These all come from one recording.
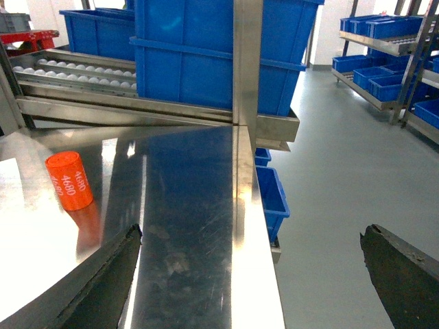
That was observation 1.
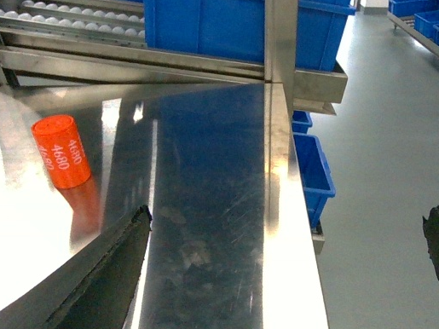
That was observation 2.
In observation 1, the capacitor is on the left.
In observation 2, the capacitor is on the left.
